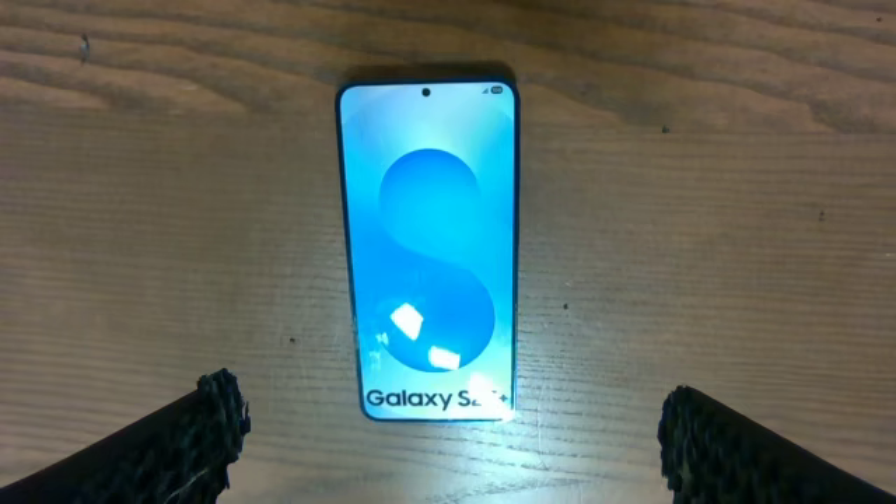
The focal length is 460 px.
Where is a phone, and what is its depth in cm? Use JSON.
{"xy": [427, 132], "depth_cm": 18.6}
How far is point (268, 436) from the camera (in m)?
0.235
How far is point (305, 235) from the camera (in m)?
0.208
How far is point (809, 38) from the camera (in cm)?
18.2
